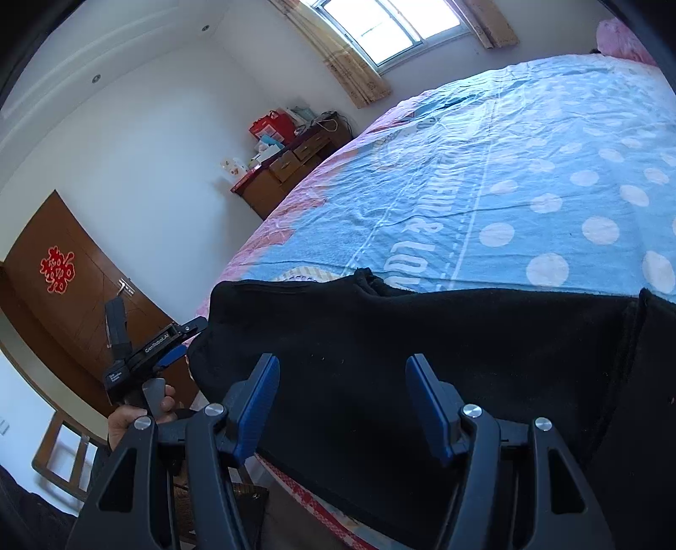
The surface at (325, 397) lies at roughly 17.1cm from the camera.
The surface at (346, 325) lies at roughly 20.1cm from the camera.
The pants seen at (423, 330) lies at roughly 15.6cm from the camera.
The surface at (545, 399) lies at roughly 8.6cm from the camera.
